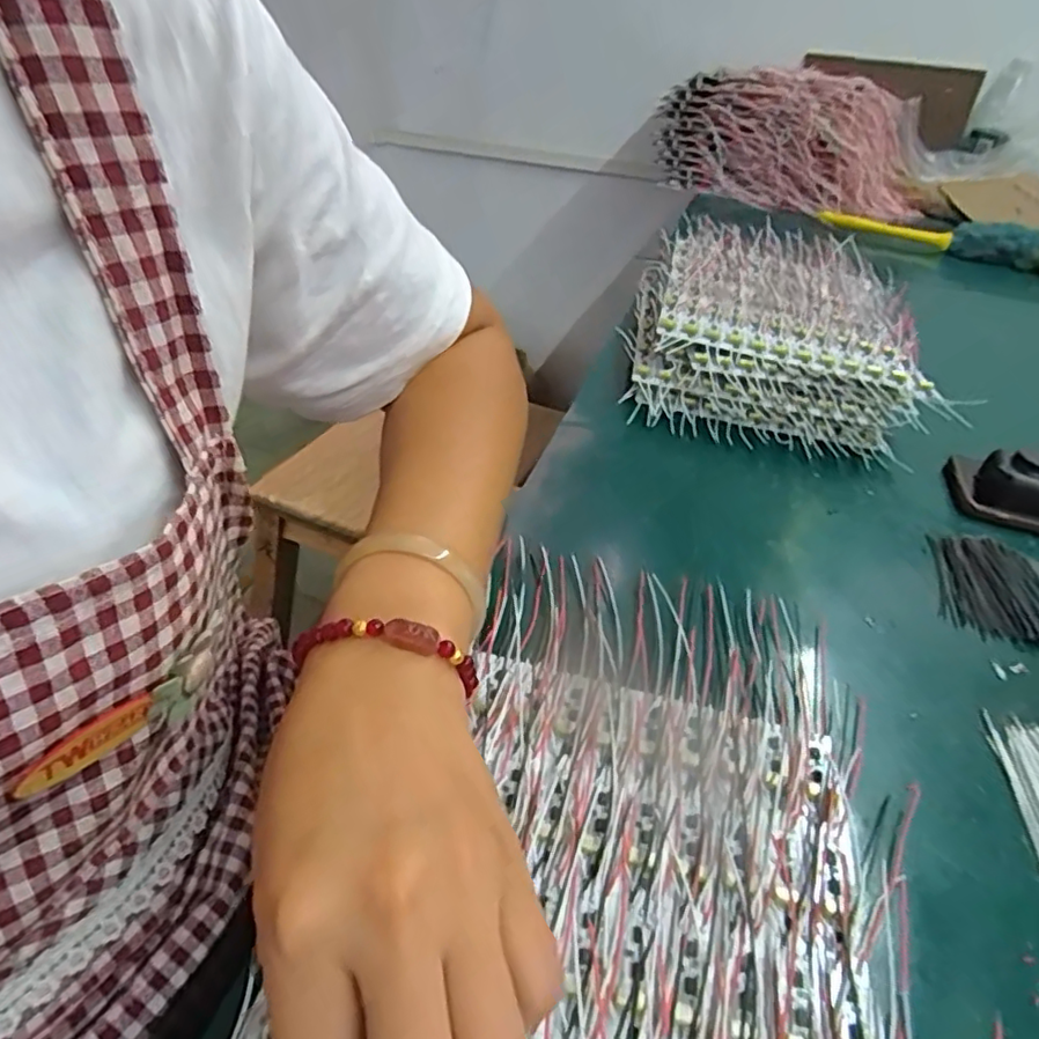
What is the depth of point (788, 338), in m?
0.588
